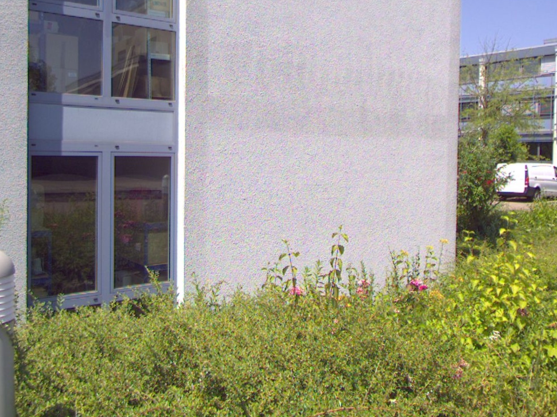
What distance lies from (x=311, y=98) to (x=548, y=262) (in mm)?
3766

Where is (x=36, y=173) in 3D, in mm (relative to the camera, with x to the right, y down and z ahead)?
(-5703, -796, 12894)

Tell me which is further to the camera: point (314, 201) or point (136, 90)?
point (314, 201)

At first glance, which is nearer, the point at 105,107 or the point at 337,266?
the point at 105,107

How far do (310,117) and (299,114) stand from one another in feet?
0.63

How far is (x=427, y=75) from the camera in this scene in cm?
993

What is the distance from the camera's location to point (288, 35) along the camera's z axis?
26.0ft

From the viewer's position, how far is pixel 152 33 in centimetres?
707

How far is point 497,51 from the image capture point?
41153 mm

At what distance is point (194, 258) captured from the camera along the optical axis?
285 inches

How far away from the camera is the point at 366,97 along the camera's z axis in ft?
29.4

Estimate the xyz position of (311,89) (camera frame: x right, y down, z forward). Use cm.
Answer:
(47, -168, 823)

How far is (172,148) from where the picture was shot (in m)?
7.01

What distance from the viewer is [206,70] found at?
7060 mm

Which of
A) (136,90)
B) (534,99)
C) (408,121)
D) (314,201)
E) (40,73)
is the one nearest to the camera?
(40,73)

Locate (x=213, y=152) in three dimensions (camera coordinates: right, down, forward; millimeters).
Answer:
(-851, -700, 7252)

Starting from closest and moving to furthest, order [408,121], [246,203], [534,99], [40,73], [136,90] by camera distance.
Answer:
[40,73], [136,90], [246,203], [408,121], [534,99]

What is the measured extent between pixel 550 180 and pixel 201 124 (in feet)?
90.8

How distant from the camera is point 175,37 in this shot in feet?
22.5

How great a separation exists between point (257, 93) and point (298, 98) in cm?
75

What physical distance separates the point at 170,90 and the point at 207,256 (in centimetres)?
210

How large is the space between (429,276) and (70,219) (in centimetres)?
646
